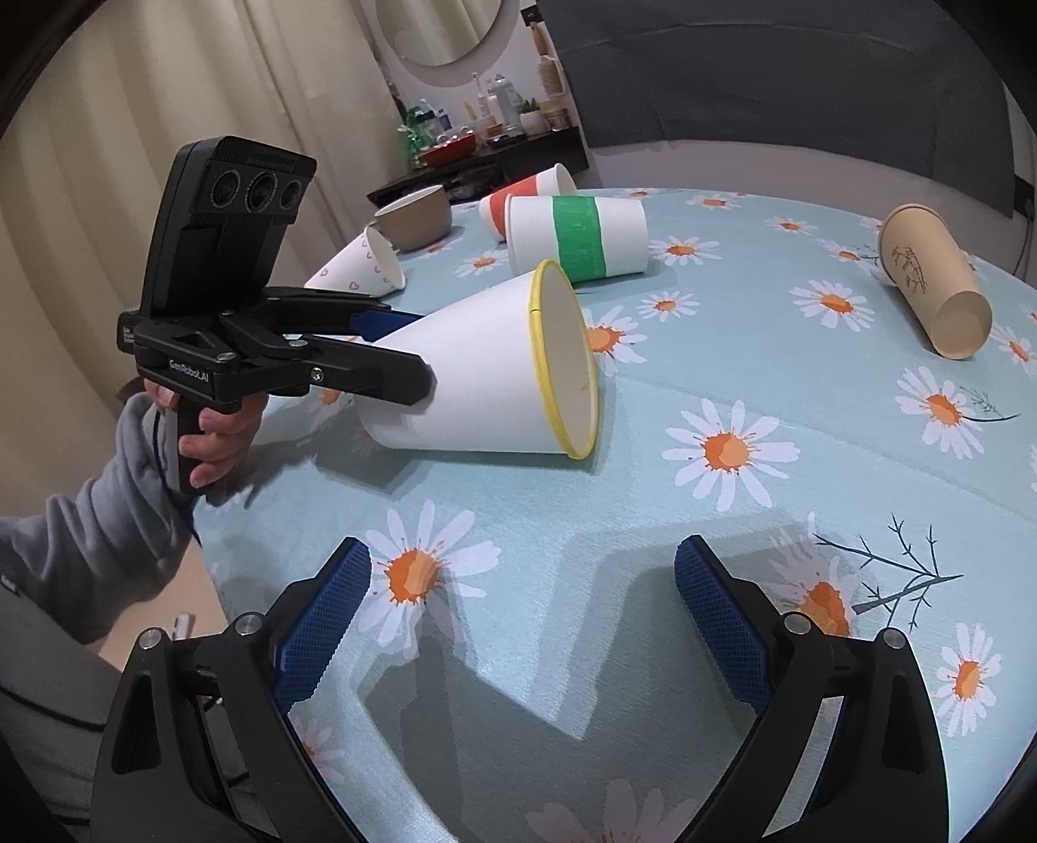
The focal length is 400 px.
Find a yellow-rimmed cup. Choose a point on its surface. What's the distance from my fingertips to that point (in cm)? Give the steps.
Where the fingertips would meet: at (520, 542), depth ~ 12.9 cm
Yellow-rimmed cup: at (509, 358), depth ~ 12.4 cm
Forward = object depth - fingertip depth = 12.4 - 12.9 = -0.5 cm
Right of the fingertips ~ -0.3 cm
Down from the fingertips ~ -6.0 cm
Total distance = sqrt(forward**2 + right**2 + down**2) = sqrt((-0.5)**2 + (-0.3)**2 + (-6.0)**2) = 6.0 cm
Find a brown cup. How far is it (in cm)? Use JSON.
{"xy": [415, 220], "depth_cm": 44.2}
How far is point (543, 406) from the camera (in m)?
0.125
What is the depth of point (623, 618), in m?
0.113
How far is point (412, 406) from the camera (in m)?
0.150
